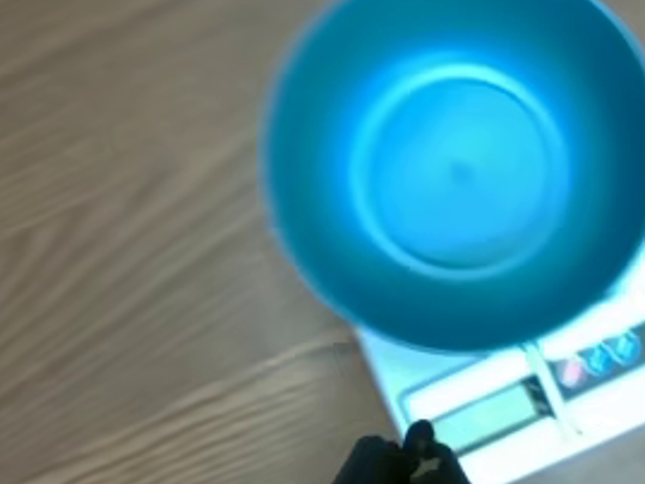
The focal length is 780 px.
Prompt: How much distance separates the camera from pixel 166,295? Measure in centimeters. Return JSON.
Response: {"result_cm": 43.4}

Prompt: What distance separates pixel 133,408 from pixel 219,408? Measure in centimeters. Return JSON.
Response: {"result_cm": 4.6}

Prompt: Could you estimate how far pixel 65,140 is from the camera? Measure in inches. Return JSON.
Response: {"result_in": 17.8}

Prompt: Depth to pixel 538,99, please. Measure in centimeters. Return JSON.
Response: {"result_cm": 36.9}

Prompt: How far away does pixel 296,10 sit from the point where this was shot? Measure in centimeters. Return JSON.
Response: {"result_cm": 43.9}

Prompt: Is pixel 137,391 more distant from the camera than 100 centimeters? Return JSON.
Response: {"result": false}

